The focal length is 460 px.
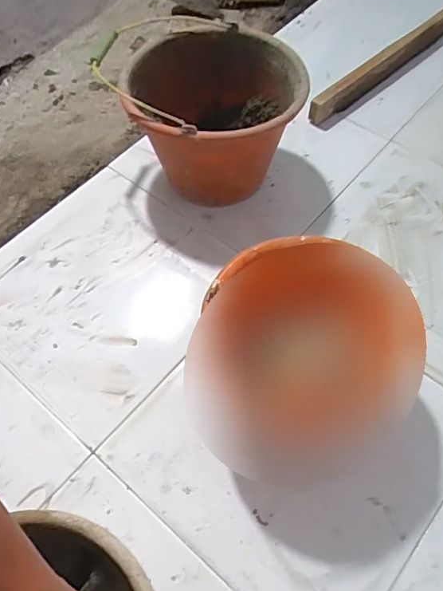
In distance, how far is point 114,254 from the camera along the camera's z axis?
2.699 ft

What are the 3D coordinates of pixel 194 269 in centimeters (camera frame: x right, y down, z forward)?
(-4.8, -4.3, 80.1)

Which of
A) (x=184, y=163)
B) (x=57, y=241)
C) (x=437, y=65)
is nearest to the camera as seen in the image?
(x=184, y=163)

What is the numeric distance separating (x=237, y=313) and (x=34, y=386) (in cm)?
33.9

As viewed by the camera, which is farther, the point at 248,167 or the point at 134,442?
the point at 248,167

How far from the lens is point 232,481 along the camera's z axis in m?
0.608

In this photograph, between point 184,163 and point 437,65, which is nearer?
point 184,163

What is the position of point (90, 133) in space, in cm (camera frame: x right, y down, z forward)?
(-29.6, -36.2, 106.4)

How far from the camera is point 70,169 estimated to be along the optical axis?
3.289 feet

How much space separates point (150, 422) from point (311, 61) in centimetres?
106.9

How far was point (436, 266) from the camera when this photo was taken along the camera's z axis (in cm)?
79.9

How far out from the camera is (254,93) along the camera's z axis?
0.899m

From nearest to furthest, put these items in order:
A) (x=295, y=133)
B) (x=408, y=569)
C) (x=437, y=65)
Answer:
(x=408, y=569) → (x=295, y=133) → (x=437, y=65)

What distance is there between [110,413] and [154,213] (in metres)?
0.387

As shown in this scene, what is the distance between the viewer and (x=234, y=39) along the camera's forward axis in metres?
0.815

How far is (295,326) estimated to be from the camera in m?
0.600

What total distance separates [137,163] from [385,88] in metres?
0.579

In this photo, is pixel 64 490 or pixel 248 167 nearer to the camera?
pixel 64 490

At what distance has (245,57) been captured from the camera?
2.729ft

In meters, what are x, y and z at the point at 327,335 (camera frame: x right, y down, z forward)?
(0.133, 0.051, 0.587)

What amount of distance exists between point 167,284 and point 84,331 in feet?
0.517

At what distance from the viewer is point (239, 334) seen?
625 mm

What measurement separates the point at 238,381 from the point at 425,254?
1.378 feet
